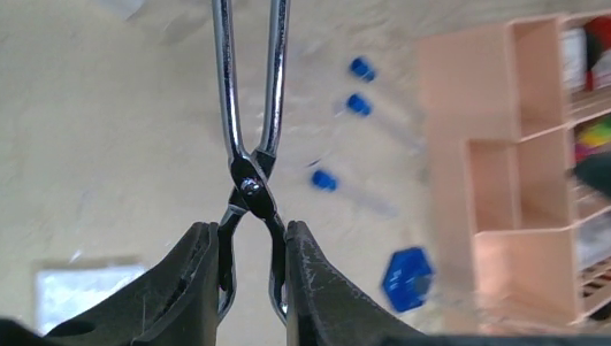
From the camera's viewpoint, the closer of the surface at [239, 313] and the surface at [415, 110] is the surface at [239, 313].
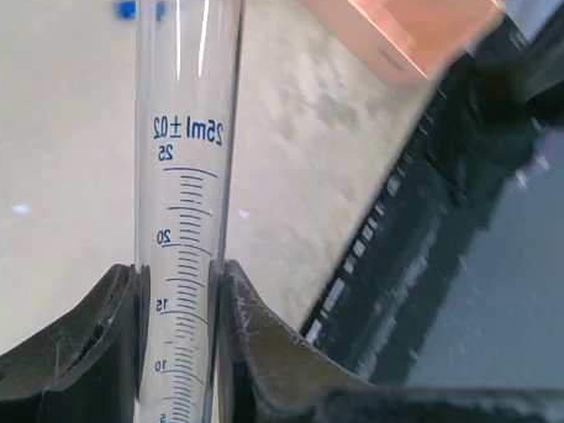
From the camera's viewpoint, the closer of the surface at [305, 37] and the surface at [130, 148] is the surface at [130, 148].
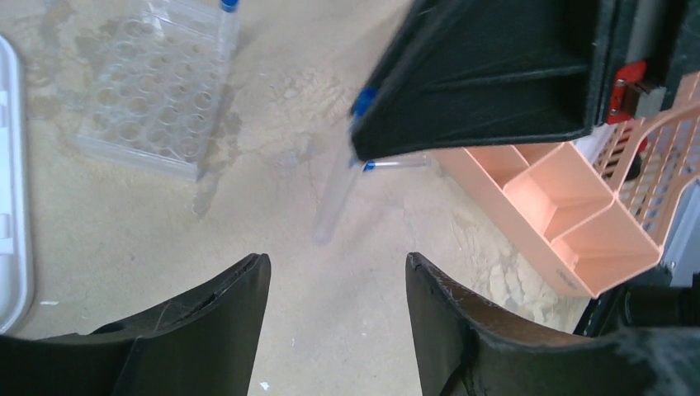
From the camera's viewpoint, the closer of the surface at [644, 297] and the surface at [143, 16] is the surface at [143, 16].
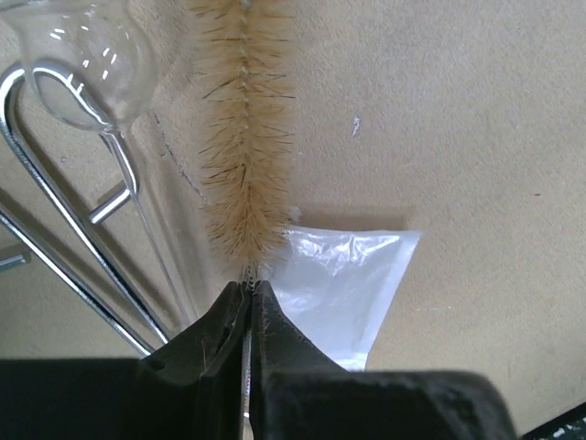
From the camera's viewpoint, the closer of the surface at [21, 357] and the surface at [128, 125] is the surface at [128, 125].
